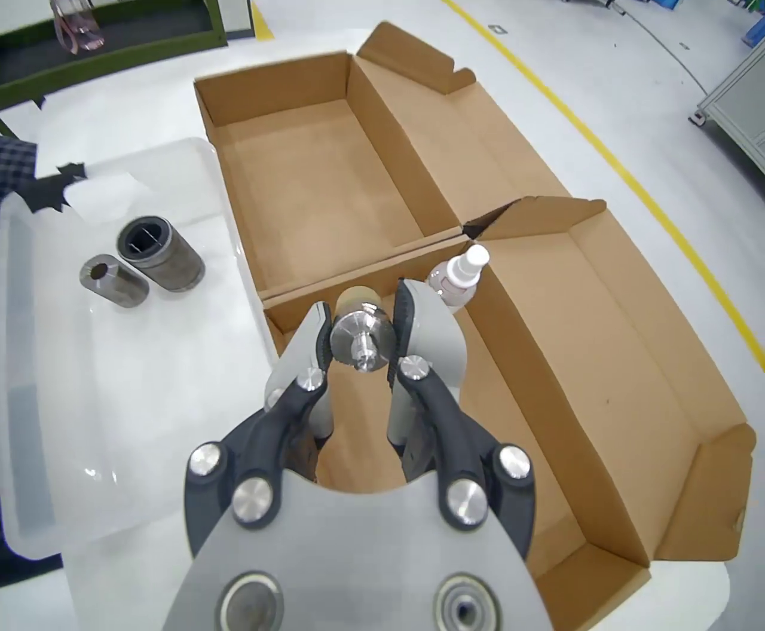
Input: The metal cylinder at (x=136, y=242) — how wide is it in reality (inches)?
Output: 2.0
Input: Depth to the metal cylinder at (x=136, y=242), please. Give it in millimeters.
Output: 265
